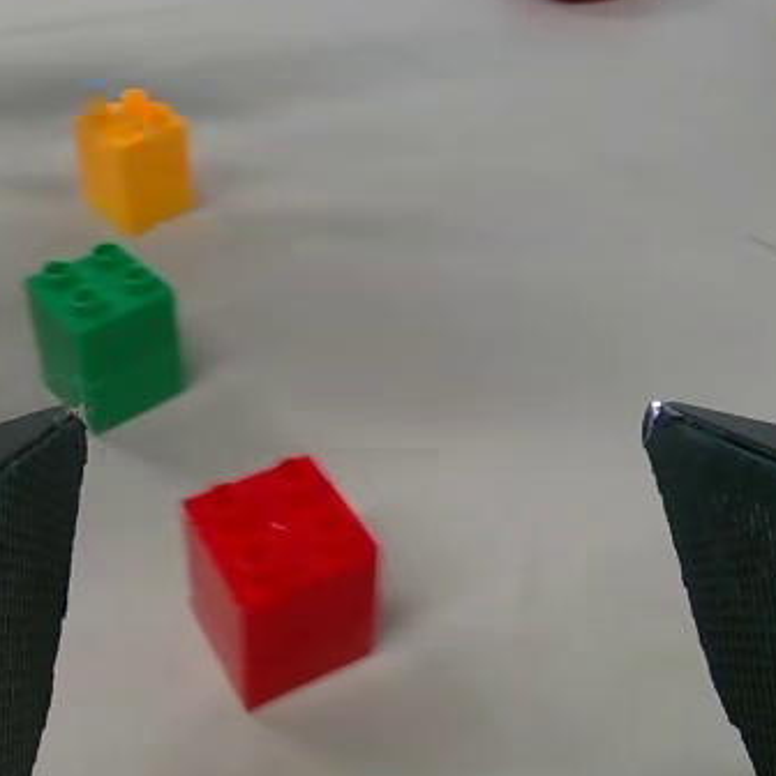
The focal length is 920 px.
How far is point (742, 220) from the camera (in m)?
0.353
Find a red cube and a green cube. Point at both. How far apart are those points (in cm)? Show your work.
Red cube: pixel (285, 576), depth ≈ 17.5 cm
Green cube: pixel (109, 331), depth ≈ 24.1 cm
Difference across the image ≈ 6.5 cm
Depth difference = 24.1 - 17.5 = 6.6 cm
Distance = √(difference across the image² + depth difference²) = √(6.5² + 6.6²) = 9.3 cm
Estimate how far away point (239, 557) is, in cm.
17.7
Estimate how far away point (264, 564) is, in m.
0.176
